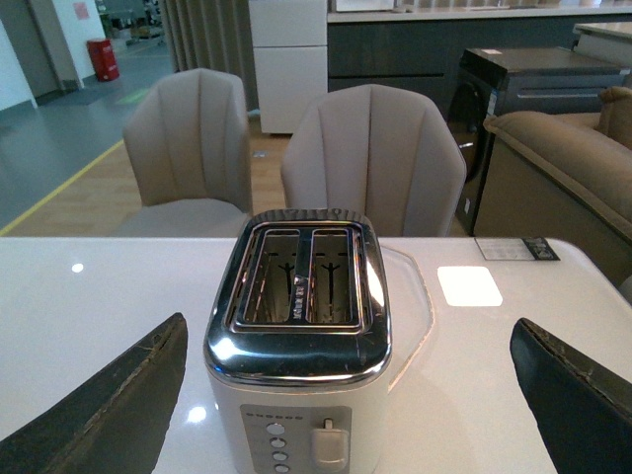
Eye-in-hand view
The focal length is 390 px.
Pixel (365,154) vs pixel (454,423): how much deeper into the scene is the first? Measure in centimeters.
roughly 68.6 cm
Let me know the depth of pixel (122,360). Measure in centimeters.
roughly 7.9 cm
Estimate depth: pixel (396,172). Measure in centimeters.
roughly 112.3 cm
Pixel (284,271) closer than 100 cm to the lens?
yes
From the camera, how far is pixel (62,282)? Measure in centimeters.
roughly 67.2 cm
